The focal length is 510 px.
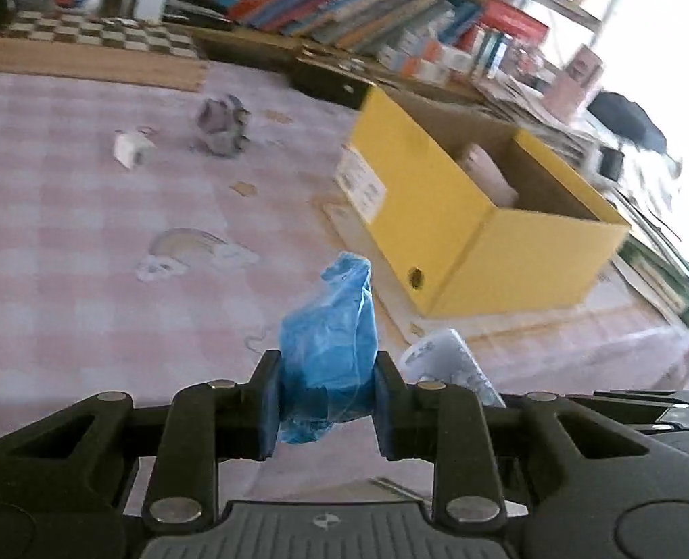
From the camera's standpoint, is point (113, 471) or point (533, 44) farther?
point (533, 44)

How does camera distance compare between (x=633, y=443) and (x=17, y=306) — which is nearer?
(x=633, y=443)

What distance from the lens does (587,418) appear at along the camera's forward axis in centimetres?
8.5

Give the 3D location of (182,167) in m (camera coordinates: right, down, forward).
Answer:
(-0.153, -0.105, 0.454)

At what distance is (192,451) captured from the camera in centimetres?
7.6

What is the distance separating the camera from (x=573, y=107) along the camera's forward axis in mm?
890

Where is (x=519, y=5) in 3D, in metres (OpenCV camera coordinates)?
(0.471, -0.713, 1.134)

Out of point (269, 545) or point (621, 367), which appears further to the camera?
point (621, 367)

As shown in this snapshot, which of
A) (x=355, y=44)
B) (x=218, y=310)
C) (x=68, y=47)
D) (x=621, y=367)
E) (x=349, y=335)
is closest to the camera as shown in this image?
(x=349, y=335)

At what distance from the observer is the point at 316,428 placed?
132mm

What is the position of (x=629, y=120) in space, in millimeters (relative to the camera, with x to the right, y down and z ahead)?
(911, -487, 1367)

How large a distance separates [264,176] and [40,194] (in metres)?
0.222

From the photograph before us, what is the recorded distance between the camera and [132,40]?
540 mm

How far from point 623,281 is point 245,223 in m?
0.543

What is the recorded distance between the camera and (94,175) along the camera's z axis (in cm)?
39.3

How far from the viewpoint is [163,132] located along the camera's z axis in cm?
48.8

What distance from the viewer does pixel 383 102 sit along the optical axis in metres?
0.469

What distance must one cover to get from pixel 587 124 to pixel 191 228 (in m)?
0.834

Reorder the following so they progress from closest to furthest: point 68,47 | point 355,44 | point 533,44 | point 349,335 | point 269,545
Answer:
point 269,545 → point 349,335 → point 68,47 → point 355,44 → point 533,44

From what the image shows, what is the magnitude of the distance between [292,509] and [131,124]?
503 millimetres

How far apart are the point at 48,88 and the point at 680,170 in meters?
2.089

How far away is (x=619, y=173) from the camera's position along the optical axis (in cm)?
91.6

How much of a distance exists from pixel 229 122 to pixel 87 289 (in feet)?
0.770
